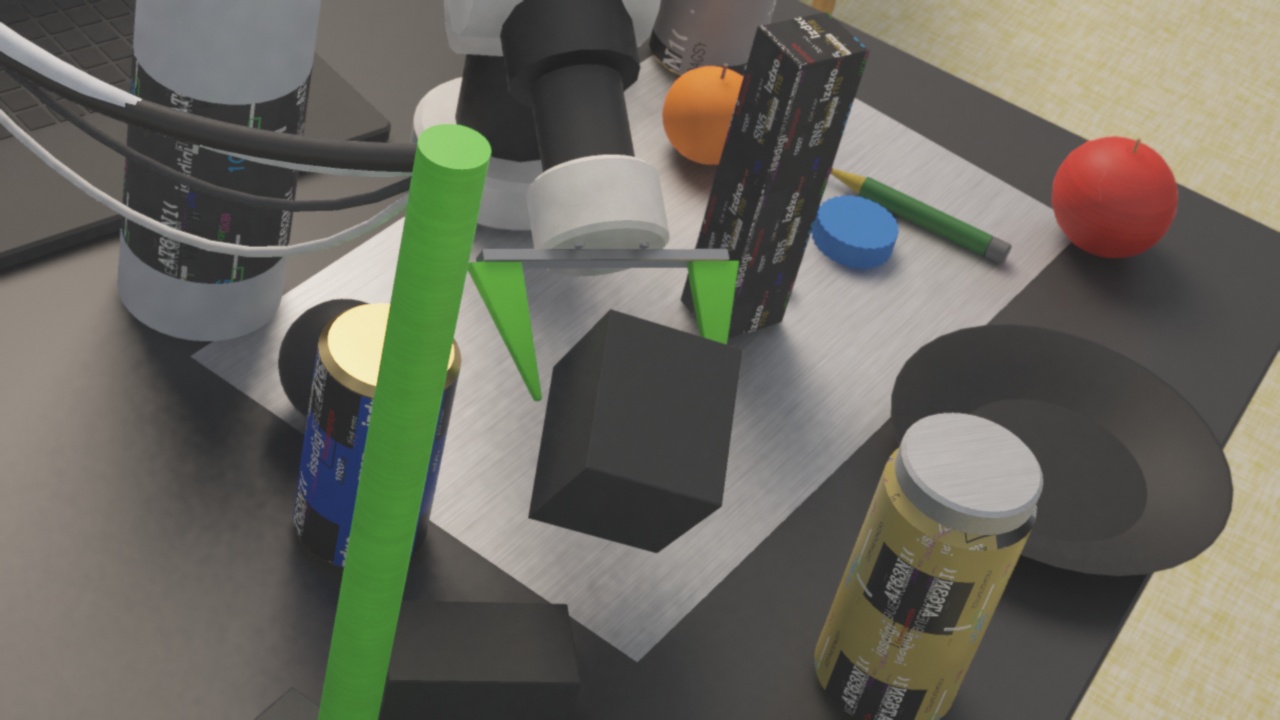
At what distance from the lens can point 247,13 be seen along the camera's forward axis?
107.1 cm

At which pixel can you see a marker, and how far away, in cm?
(926, 216), 140.1 cm

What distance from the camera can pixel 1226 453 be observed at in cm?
256.6

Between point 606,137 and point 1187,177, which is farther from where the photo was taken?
point 1187,177

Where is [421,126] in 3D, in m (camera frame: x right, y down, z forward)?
(-0.127, -0.135, 1.325)

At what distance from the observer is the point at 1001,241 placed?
139.3cm

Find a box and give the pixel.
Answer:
[481,662]

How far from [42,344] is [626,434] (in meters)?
0.34

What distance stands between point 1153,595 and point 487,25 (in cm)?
144.4

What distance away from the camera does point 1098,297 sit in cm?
139.4

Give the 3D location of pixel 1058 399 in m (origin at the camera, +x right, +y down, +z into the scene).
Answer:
(0.239, 0.023, 1.305)

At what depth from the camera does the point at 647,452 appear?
3.370ft

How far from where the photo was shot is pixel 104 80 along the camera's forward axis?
1332mm

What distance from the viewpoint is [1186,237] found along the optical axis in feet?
4.79

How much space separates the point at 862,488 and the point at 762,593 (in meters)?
0.10

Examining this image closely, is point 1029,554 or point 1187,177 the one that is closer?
point 1029,554

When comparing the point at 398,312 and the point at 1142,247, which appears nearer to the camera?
the point at 398,312

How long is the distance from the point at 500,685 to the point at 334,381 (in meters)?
0.16

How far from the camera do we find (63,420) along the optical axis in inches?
44.98
